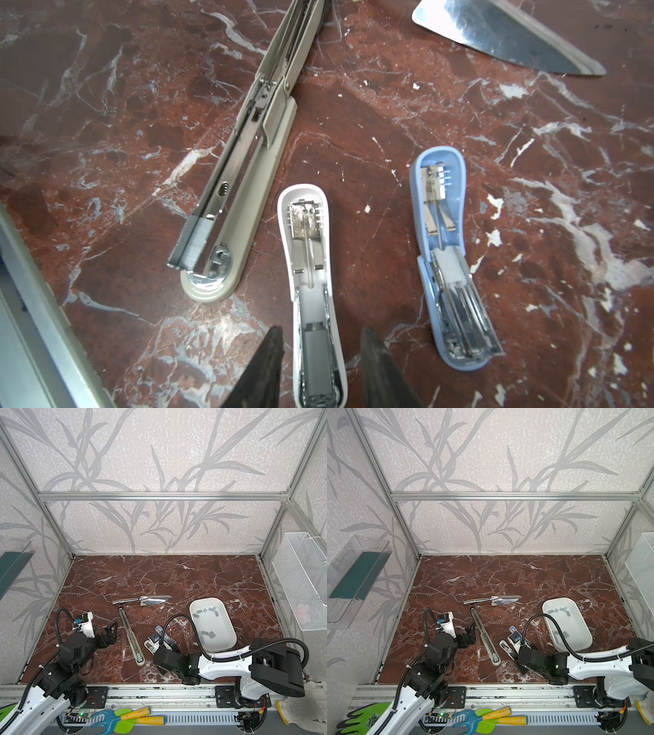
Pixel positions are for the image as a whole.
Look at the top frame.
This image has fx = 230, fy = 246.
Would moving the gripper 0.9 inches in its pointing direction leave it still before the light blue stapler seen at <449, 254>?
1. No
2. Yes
2
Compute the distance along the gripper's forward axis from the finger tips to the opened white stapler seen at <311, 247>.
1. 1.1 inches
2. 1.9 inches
2
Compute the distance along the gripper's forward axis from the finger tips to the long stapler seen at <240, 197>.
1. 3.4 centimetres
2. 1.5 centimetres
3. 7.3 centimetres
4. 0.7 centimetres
3
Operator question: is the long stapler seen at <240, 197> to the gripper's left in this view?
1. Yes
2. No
1
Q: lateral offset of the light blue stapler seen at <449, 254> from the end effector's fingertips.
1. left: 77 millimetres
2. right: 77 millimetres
2
